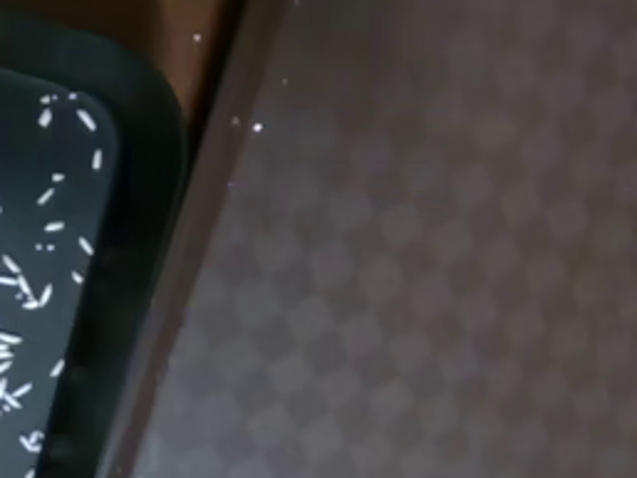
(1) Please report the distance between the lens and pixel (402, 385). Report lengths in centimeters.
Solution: around 26.4 centimeters
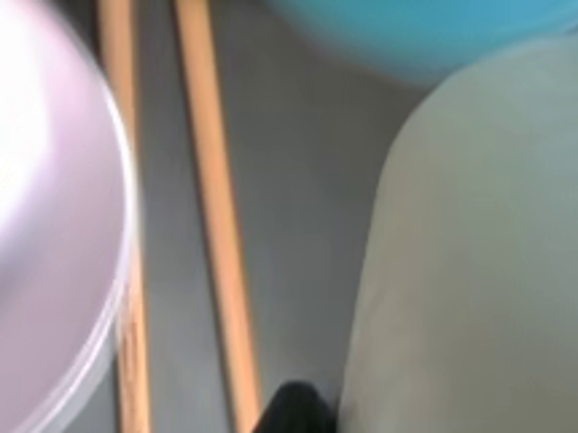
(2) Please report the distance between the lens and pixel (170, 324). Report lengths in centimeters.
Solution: around 22.8 centimeters
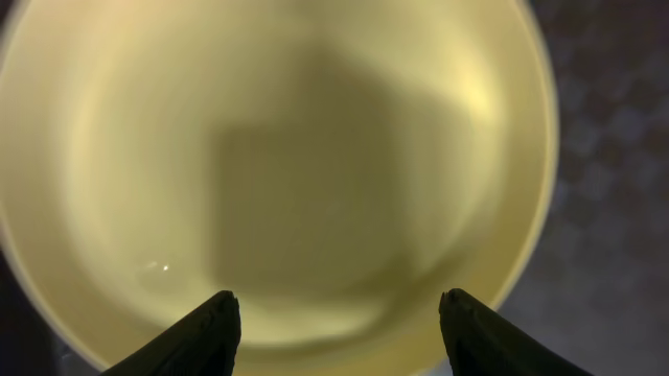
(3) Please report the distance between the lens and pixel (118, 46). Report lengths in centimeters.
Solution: around 13.0 centimeters
